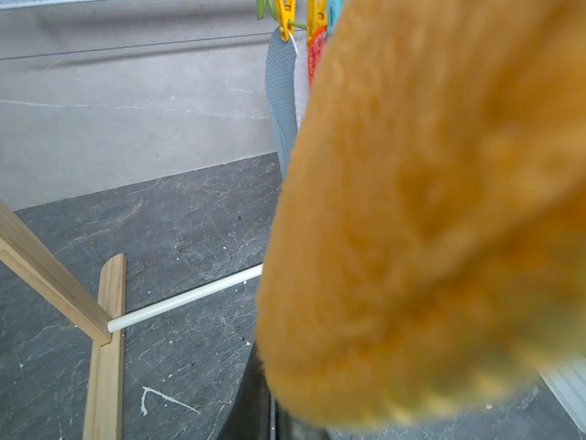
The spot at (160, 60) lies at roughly 405 millimeters from the camera.
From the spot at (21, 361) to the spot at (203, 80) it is 468 millimeters.
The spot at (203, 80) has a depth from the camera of 452 millimeters.
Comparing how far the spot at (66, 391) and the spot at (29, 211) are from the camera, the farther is the spot at (29, 211).
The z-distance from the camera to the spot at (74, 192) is 457 millimeters.
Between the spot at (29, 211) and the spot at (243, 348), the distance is 480 millimeters.
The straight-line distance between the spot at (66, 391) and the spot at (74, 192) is 360 millimeters.
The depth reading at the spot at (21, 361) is 266 millimeters.
